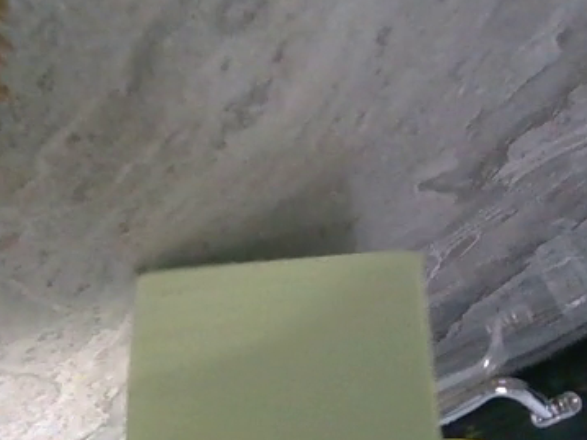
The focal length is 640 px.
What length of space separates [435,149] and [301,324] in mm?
32

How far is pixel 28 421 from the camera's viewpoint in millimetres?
139

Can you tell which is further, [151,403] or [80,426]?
[80,426]

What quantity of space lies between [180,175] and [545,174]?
0.239 ft

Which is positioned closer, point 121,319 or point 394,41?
point 394,41

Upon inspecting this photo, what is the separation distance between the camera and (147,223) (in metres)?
0.08

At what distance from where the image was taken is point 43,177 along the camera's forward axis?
66 millimetres

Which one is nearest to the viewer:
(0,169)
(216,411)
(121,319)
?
(0,169)

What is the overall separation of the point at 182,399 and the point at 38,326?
1.10 inches

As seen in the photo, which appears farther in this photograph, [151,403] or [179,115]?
[151,403]

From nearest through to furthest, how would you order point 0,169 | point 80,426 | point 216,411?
point 0,169 < point 216,411 < point 80,426

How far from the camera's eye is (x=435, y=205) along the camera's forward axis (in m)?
0.11

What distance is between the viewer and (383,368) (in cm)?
8.4

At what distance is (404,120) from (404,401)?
3.6cm

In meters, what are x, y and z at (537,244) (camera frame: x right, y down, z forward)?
(0.059, 0.006, 0.159)

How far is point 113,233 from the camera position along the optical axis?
0.08m

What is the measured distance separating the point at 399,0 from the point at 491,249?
96mm

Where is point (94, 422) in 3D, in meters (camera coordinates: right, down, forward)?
(-0.051, 0.052, 0.160)

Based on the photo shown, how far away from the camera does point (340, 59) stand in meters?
0.07

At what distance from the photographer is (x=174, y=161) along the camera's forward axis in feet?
0.24

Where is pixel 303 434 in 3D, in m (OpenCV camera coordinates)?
(0.001, 0.028, 0.082)

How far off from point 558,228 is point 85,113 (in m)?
0.12

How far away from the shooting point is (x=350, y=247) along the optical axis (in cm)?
11.6
